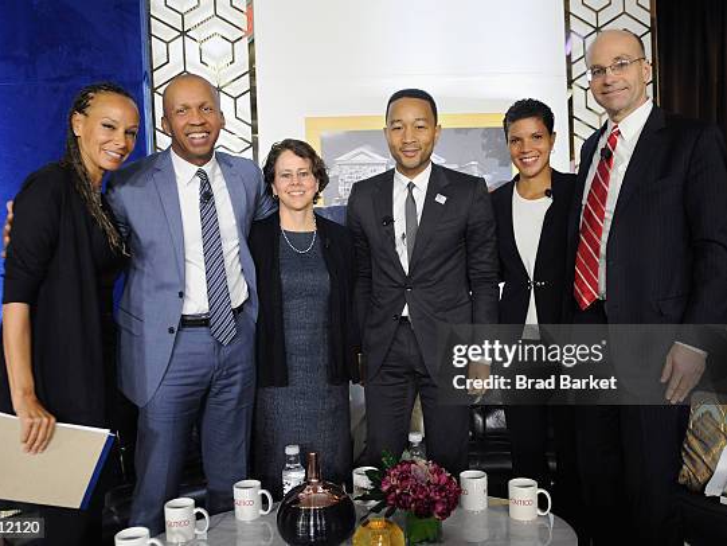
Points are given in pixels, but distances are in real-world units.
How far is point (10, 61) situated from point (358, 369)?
9.52 ft

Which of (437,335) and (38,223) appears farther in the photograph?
(437,335)

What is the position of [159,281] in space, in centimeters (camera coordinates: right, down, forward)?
(-67, 3, 251)

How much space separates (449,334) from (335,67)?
248 cm

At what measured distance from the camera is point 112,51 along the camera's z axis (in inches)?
174

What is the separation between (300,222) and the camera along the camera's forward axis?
280cm

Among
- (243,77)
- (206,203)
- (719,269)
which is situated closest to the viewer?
(719,269)

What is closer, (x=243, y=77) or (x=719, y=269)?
(x=719, y=269)

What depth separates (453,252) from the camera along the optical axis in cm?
272

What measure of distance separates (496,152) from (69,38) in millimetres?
2569

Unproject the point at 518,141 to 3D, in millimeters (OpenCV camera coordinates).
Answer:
(587, -497, 2915)

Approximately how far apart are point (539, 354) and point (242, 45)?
9.13ft

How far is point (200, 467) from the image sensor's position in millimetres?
3636

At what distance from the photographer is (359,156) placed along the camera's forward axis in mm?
4648

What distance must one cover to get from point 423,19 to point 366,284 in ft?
7.79

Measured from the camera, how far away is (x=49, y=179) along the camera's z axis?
2.25 metres

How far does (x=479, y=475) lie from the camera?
227 cm

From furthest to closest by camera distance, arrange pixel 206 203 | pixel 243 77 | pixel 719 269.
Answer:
pixel 243 77 > pixel 206 203 > pixel 719 269

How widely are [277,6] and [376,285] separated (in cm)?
252

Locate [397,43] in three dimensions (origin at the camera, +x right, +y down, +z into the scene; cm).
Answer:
(20, -138, 463)

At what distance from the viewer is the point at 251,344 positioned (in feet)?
8.76

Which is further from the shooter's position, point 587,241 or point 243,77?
point 243,77

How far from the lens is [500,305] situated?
2887mm
